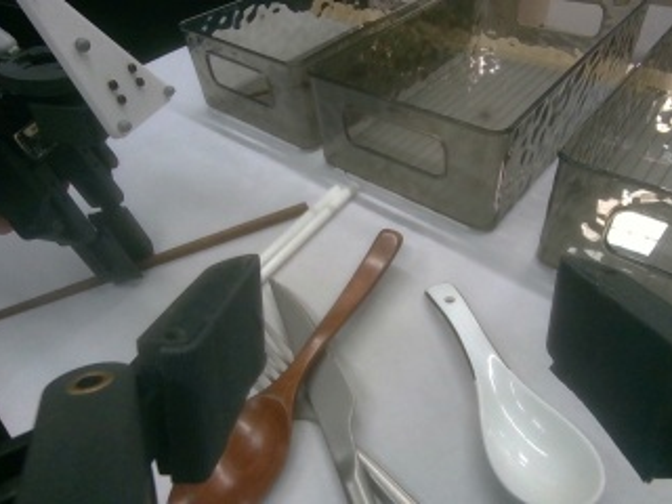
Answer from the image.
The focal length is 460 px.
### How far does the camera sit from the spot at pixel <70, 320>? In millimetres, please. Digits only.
293

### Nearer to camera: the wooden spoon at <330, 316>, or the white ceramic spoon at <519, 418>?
white ceramic spoon

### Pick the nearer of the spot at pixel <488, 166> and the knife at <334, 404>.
knife at <334, 404>

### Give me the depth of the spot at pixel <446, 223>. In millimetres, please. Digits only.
307

